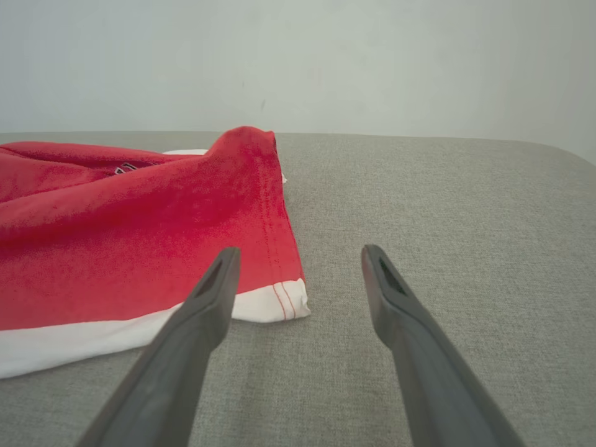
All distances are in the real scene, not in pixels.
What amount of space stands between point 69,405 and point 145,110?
2.032 ft

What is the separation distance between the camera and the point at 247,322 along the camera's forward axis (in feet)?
0.573

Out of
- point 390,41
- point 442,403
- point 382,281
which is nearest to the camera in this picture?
point 442,403

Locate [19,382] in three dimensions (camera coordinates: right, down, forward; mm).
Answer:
(-149, 85, 156)

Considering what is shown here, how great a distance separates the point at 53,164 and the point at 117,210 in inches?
2.63

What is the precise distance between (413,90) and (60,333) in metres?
0.604

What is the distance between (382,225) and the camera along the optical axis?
0.239 metres

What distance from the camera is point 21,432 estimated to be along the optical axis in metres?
0.138

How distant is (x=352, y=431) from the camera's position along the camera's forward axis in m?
0.132

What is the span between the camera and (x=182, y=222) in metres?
0.215

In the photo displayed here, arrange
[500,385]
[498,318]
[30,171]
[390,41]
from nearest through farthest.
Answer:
[500,385]
[498,318]
[30,171]
[390,41]

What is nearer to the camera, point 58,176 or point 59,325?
point 59,325

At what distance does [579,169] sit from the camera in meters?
0.352

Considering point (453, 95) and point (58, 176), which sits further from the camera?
point (453, 95)

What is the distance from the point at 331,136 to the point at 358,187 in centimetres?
15.8

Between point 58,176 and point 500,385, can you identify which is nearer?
point 500,385

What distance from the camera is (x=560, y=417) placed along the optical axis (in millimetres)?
126

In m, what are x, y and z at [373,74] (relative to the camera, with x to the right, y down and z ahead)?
(0.136, -0.267, 0.556)

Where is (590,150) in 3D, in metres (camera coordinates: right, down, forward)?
(0.576, -0.146, 0.564)

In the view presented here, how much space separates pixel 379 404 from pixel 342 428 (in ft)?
0.069

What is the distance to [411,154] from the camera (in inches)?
14.17

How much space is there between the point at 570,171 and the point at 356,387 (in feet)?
1.252

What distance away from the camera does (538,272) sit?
0.650ft
